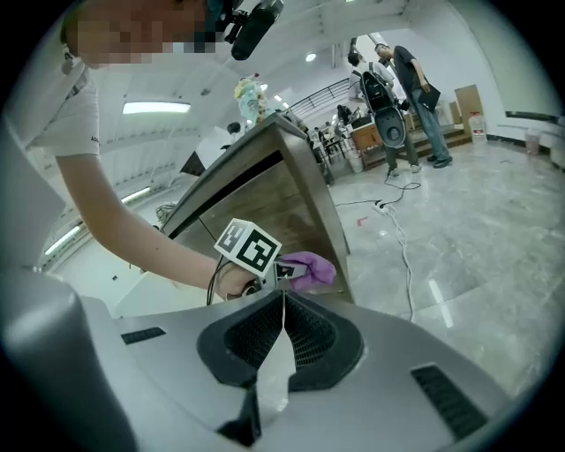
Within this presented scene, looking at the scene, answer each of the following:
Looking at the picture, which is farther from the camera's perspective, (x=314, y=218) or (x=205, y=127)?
(x=205, y=127)

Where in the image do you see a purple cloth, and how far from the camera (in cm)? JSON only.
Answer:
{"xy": [309, 267], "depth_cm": 29.5}

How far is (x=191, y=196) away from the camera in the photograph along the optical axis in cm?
38.6

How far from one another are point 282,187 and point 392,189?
4.889 ft

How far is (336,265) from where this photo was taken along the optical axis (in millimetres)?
362

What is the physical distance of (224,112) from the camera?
262.8cm

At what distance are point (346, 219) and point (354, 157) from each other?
167.1 centimetres

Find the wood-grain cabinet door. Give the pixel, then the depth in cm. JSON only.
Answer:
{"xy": [278, 204], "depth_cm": 31.8}

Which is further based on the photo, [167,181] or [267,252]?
[167,181]

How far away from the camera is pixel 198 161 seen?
385.2 cm

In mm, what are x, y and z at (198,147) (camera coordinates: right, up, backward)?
(-2494, 2258, -3207)

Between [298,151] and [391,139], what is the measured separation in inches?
62.65

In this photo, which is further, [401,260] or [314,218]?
[401,260]

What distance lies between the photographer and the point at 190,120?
2.258 metres

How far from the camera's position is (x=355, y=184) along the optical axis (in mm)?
1834

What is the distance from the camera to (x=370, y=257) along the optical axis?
707 mm

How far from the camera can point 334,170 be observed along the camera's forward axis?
2607mm

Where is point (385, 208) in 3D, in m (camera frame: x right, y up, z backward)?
(0.865, 0.137, -0.971)

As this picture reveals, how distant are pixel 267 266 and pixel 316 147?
251.3cm
